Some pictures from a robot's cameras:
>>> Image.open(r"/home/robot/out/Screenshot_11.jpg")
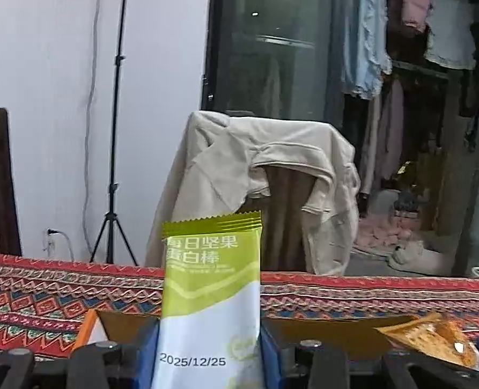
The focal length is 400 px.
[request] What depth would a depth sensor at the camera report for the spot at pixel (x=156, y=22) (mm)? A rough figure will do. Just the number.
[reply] 1664
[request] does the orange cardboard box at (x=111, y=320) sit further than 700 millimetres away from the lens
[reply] No
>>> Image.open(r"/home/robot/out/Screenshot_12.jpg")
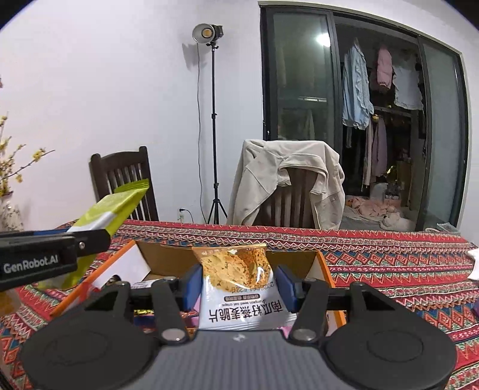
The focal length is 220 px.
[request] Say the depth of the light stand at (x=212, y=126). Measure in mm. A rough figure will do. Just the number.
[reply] 1652
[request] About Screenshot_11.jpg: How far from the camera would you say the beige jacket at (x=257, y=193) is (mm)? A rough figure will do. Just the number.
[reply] 1150
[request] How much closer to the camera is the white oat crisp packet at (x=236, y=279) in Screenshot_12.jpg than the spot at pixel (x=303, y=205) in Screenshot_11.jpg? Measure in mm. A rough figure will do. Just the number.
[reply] 1048
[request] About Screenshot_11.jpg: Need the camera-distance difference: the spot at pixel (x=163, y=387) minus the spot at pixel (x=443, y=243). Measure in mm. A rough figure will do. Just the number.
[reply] -3023
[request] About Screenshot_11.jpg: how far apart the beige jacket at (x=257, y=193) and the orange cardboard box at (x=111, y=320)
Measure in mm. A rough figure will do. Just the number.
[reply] 835
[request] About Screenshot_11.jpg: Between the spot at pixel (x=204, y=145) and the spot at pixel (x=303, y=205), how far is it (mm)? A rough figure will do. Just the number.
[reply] 337
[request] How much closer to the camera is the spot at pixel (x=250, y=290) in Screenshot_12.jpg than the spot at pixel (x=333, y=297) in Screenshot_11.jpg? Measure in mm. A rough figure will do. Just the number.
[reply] 442
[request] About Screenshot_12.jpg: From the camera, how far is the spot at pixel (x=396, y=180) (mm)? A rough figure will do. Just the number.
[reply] 3067
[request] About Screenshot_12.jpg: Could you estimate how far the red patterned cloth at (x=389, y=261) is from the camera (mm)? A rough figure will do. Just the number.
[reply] 404
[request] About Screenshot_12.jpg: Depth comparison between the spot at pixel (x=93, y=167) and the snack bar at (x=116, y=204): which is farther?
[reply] spot at pixel (x=93, y=167)
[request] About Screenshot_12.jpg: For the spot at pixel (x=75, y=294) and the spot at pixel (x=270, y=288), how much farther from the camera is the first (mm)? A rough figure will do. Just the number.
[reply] 98
